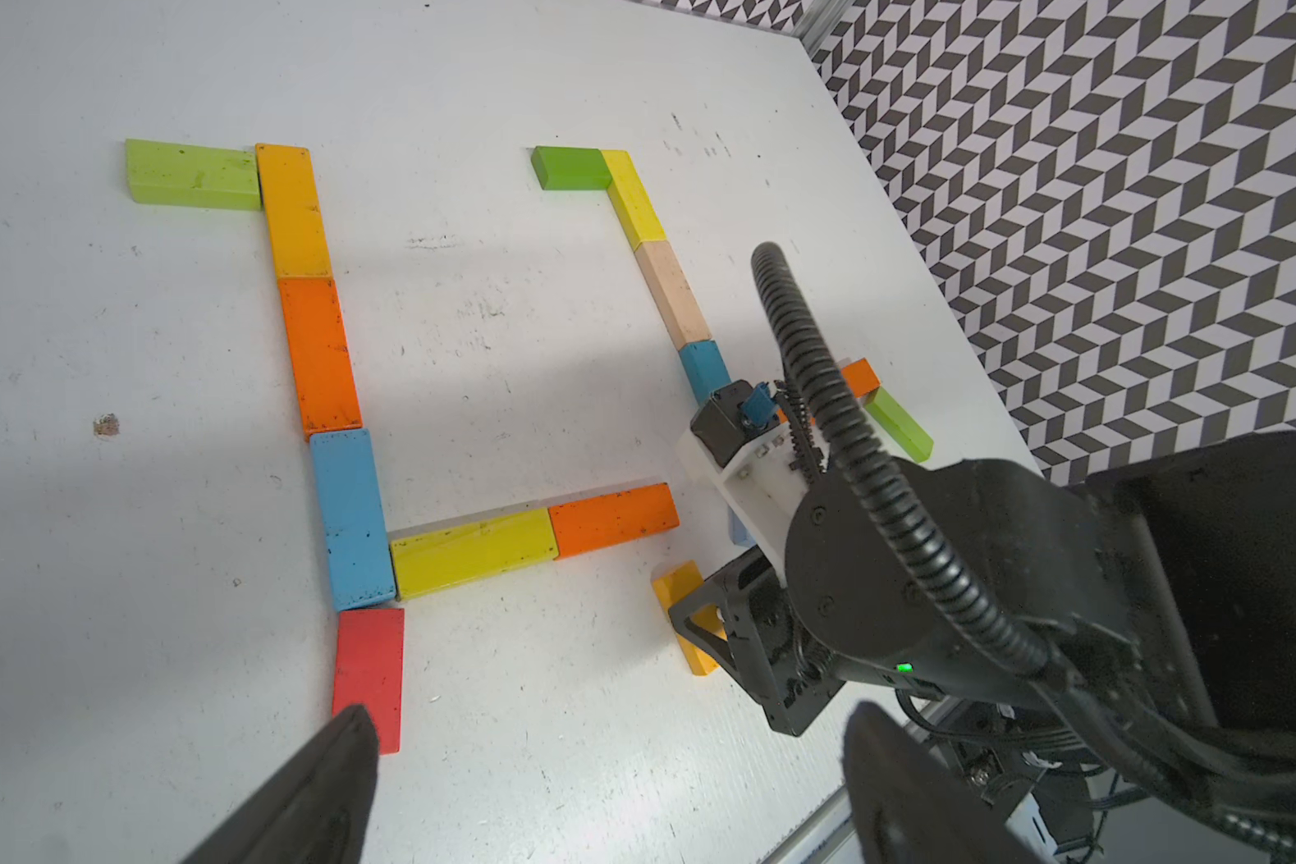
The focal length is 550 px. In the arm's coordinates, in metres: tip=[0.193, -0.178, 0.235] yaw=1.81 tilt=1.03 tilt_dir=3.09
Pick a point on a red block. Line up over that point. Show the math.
Red block: pixel (367, 681)
Going straight down, the gripper lands at: (391, 719)
Error right in the picture ≈ -0.015 m
Error up in the picture ≈ 0.014 m
Picture right, in the arm's axes = (cos(yaw), sin(yaw)) = (cos(1.81), sin(1.81)) = (-0.237, 0.972)
Picture up, in the arm's axes = (-sin(yaw), cos(yaw)) = (-0.972, -0.237)
Move = error right × picture right + error up × picture up = -0.015 × (-0.237, 0.972) + 0.014 × (-0.972, -0.237) = (-0.010, -0.018) m
New position = tip + move = (0.193, -0.178) + (-0.010, -0.018) = (0.183, -0.196) m
Distance to move = √((-0.010)² + (-0.018)²) = 0.021 m
Lined up before the move (within 0.02 m)? 0.021 ≥ 0.02, so no
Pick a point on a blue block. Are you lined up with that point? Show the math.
Blue block: pixel (345, 455)
Going straight down, the gripper lands at: (391, 719)
Error right in the picture ≈ -0.044 m
Error up in the picture ≈ 0.114 m
Picture right, in the arm's axes = (cos(yaw), sin(yaw)) = (cos(1.81), sin(1.81)) = (-0.237, 0.972)
Picture up, in the arm's axes = (-sin(yaw), cos(yaw)) = (-0.972, -0.237)
Move = error right × picture right + error up × picture up = -0.044 × (-0.237, 0.972) + 0.114 × (-0.972, -0.237) = (-0.100, -0.070) m
New position = tip + move = (0.193, -0.178) + (-0.100, -0.070) = (0.093, -0.248) m
Distance to move = √((-0.100)² + (-0.070)²) = 0.122 m
Lined up (within 0.02 m)? 0.122 ≥ 0.02, so no
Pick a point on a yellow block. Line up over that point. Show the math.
Yellow block: pixel (460, 554)
Going straight down, the gripper lands at: (391, 719)
Error right in the picture ≈ 0.023 m
Error up in the picture ≈ 0.074 m
Picture right, in the arm's axes = (cos(yaw), sin(yaw)) = (cos(1.81), sin(1.81)) = (-0.237, 0.972)
Picture up, in the arm's axes = (-sin(yaw), cos(yaw)) = (-0.972, -0.237)
Move = error right × picture right + error up × picture up = 0.023 × (-0.237, 0.972) + 0.074 × (-0.972, -0.237) = (-0.077, 0.005) m
New position = tip + move = (0.193, -0.178) + (-0.077, 0.005) = (0.116, -0.173) m
Distance to move = √((-0.077)² + 0.005²) = 0.077 m
Lined up before the move (within 0.02 m)? 0.077 ≥ 0.02, so no
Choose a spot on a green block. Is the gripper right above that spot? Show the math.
Green block: pixel (175, 175)
Going straight down, the gripper lands at: (391, 719)
Error right in the picture ≈ -0.161 m
Error up in the picture ≈ 0.251 m
Picture right, in the arm's axes = (cos(yaw), sin(yaw)) = (cos(1.81), sin(1.81)) = (-0.237, 0.972)
Picture up, in the arm's axes = (-sin(yaw), cos(yaw)) = (-0.972, -0.237)
Move = error right × picture right + error up × picture up = -0.161 × (-0.237, 0.972) + 0.251 × (-0.972, -0.237) = (-0.206, -0.216) m
New position = tip + move = (0.193, -0.178) + (-0.206, -0.216) = (-0.013, -0.394) m
Distance to move = √((-0.206)² + (-0.216)²) = 0.298 m
Lined up (within 0.02 m)? 0.298 ≥ 0.02, so no
